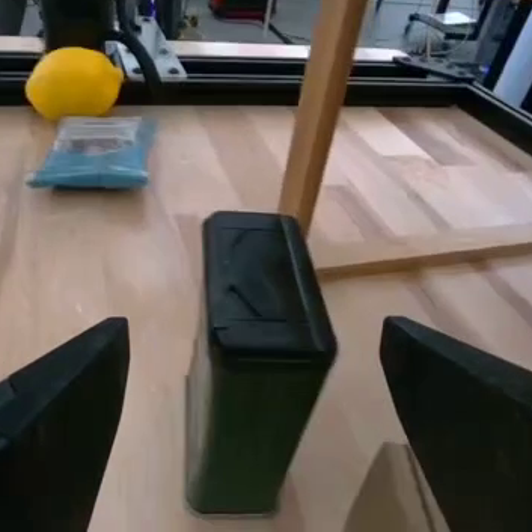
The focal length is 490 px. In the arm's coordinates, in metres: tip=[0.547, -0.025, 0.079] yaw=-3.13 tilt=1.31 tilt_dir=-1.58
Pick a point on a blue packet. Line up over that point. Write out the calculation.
Blue packet: pixel (92, 151)
Spot straight below the gripper: (258, 360)
Error right in the picture ≈ -0.084 m
Error up in the picture ≈ 0.212 m
Picture right, in the arm's axes = (cos(yaw), sin(yaw)) = (cos(-3.13), sin(-3.13)) = (-1.000, -0.012)
Picture up, in the arm's axes = (-sin(yaw), cos(yaw)) = (0.012, -1.000)
Move = error right × picture right + error up × picture up = -0.084 × (-1.000, -0.012) + 0.212 × (0.012, -1.000) = (0.087, -0.211) m
Target = tip + move = (0.547, -0.025) + (0.087, -0.211) = (0.634, -0.236) m
Length of the move = √(0.087² + (-0.211)²) = 0.228 m
Lined up before moving (within 0.02 m)? 0.228 ≥ 0.02, so no
